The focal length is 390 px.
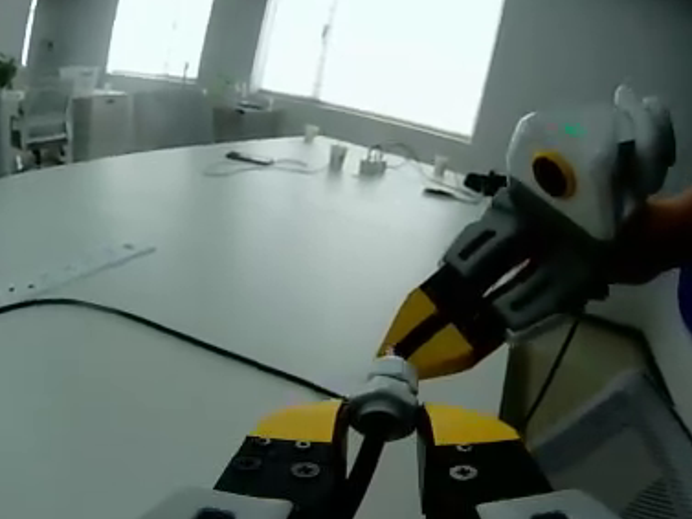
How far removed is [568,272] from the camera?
188 millimetres

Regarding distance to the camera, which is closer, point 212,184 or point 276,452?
point 276,452

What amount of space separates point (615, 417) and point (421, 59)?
8.428ft

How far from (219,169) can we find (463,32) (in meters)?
1.943

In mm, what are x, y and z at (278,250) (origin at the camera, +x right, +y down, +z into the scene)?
(-125, -16, 705)

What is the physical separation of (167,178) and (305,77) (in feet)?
7.004

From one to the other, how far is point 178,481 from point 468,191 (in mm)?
1527

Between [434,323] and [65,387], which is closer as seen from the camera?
[434,323]

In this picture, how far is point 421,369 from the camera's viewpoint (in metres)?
0.199

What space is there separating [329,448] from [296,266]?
582 millimetres

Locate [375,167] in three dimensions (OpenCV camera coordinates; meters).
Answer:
(0.113, -0.361, 1.497)

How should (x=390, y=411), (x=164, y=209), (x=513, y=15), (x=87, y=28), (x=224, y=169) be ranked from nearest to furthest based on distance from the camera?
(x=390, y=411) → (x=164, y=209) → (x=224, y=169) → (x=513, y=15) → (x=87, y=28)

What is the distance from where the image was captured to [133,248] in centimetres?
59.5

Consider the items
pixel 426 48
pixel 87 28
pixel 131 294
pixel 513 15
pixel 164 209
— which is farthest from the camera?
pixel 87 28

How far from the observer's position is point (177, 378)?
0.373 meters

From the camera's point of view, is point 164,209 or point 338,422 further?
point 164,209

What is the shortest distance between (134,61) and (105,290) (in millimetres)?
4314

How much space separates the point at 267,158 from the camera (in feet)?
4.600

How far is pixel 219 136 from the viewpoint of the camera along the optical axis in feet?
7.920

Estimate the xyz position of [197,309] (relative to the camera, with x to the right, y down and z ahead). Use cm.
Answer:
(-19.9, 6.8, 49.2)

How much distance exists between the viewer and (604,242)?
167 mm

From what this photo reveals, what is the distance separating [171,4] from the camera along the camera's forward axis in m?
3.116

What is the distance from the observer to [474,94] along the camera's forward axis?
224.4 centimetres
